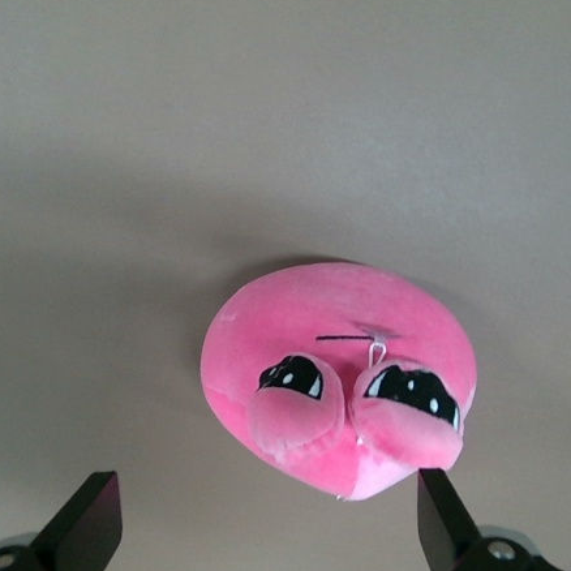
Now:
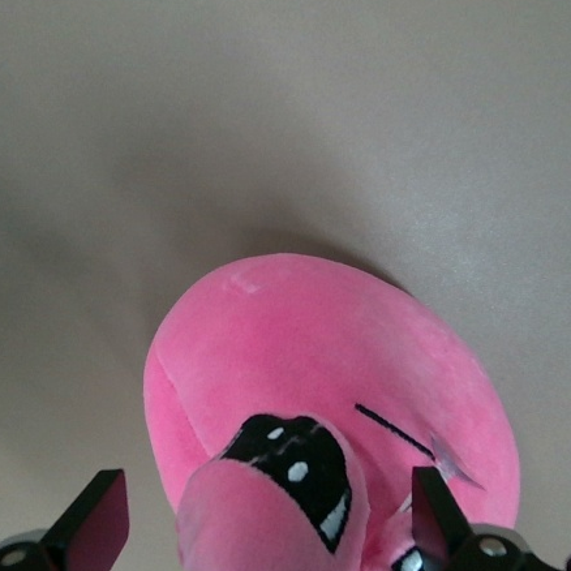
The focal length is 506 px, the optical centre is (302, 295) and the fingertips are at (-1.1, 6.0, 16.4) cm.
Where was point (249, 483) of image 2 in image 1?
[266, 393]
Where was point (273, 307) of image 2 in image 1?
[247, 318]
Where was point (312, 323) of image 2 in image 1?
[271, 313]
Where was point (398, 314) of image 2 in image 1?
[319, 277]
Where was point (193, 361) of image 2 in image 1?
[225, 373]
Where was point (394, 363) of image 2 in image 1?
[326, 304]
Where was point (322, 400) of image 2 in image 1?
[296, 346]
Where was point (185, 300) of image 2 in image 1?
[205, 348]
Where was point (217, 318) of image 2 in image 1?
[224, 343]
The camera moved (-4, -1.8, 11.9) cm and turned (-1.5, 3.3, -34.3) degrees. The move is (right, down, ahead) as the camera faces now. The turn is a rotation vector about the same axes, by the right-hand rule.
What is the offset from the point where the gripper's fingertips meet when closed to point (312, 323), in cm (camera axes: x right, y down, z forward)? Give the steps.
In image 1: (271, 313)
Lens distortion: small
With the camera's turn undone = (271, 313) rotated by (1.5, -3.3, 34.3) degrees = (242, 271)
Parallax in x = 242 - 312 = -70 px
Pixels from centre = 242 - 302 = -60 px
Depth = (focal length · move right - pixels from centre · move ahead) / parallax = (506 · (-4) - (-60) · 11.9) / (-70) = (-2024 - (-714)) / (-70) = -1310 / (-70) = 18.7 cm
Right of the camera = (x - centre x) · depth / focal length = (312 - 302) · 18.7 / 506 = 0.4 cm
Down from the camera = (y - centre y) · depth / focal length = (323 - 295) · 18.7 / 506 = 1.0 cm
From the fingertips = (right, down, depth) - fingertips = (0.4, 1.0, 18.7) - (-1.1, 6.0, 16.4) = (1.5, -5.0, 2.3) cm
If I closed now, would that point be between the fingertips? no
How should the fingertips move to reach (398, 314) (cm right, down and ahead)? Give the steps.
In image 1: (319, 277)
Lens distortion: small
With the camera's turn undone = (319, 277) rotated by (1.5, -3.3, 34.3) degrees = (303, 269)
Parallax in x = 303 - 398 = -95 px
Pixels from centre = 303 - 302 = 1 px
Depth = (focal length · move right - pixels from centre · move ahead) / parallax = (506 · (-4) - 1 · 11.9) / (-95) = (-2024 - 11.9) / (-95) = -2035.9 / (-95) = 21.4 cm
Right of the camera = (x - centre x) · depth / focal length = (398 - 302) · 21.4 / 506 = 4.1 cm
Down from the camera = (y - centre y) · depth / focal length = (314 - 295) · 21.4 / 506 = 0.8 cm
From the fingertips = (right, down, depth) - fingertips = (4.1, 0.8, 21.4) - (-1.1, 6.0, 16.4) = (5.2, -5.2, 5.0) cm
If I closed now, would that point be between the fingertips? no
